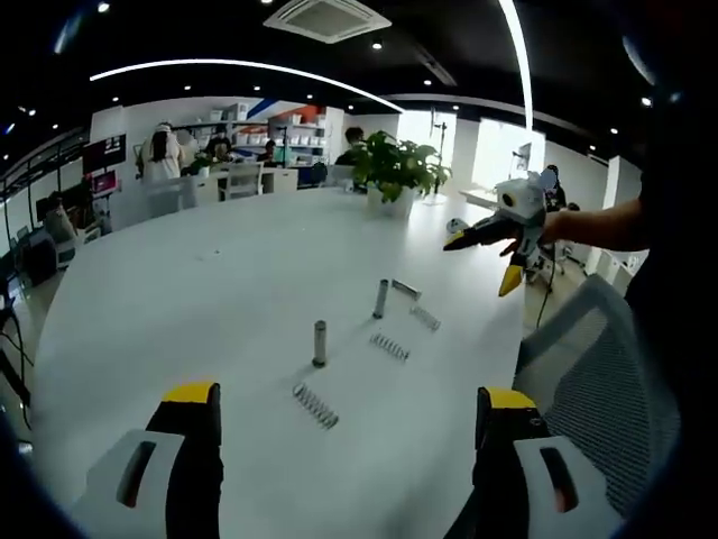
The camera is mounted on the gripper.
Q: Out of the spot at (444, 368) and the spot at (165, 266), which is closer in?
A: the spot at (444, 368)
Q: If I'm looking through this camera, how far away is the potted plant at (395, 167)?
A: about 31.2 in
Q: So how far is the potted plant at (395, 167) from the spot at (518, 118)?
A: about 203.8 in
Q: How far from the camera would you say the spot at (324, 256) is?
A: about 19.6 in
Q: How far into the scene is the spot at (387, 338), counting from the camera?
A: about 11.8 in
